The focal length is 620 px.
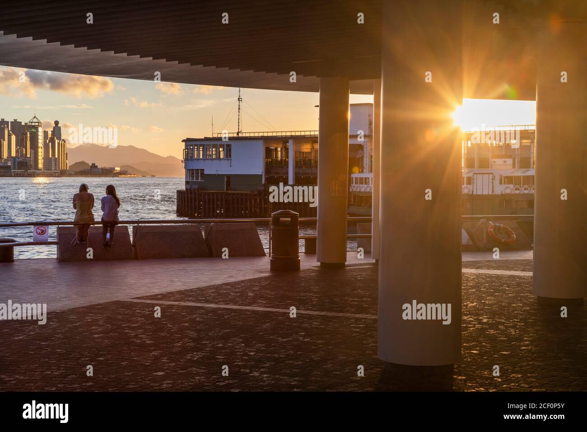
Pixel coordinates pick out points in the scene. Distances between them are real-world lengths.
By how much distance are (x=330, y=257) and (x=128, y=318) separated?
280 inches

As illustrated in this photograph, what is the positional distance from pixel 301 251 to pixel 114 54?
20611mm

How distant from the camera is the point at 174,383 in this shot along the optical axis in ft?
18.5

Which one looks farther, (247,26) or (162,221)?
(162,221)

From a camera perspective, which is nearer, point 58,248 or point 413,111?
point 413,111

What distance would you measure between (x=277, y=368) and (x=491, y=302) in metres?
5.28

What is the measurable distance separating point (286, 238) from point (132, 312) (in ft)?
18.3

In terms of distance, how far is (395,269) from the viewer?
20.1 feet

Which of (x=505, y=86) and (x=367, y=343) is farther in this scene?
(x=505, y=86)

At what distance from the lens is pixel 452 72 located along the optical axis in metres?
6.00

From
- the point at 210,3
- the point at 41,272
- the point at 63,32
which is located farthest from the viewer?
the point at 41,272

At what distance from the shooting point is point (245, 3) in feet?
28.9

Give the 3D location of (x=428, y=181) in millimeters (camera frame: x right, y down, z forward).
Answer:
(1305, -329, 6004)

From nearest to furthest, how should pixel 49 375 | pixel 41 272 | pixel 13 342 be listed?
pixel 49 375 < pixel 13 342 < pixel 41 272

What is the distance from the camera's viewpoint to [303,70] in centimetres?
1396

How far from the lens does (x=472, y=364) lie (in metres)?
6.39

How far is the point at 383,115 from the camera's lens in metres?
6.12

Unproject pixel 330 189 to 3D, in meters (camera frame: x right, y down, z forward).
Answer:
(0.88, -0.64, 14.96)

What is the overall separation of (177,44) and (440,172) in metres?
7.33

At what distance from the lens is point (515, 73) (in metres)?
14.7

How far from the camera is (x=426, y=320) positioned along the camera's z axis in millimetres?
5992

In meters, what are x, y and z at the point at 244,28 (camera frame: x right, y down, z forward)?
(-0.82, -3.10, 10.27)

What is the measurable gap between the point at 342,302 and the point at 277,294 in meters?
1.28
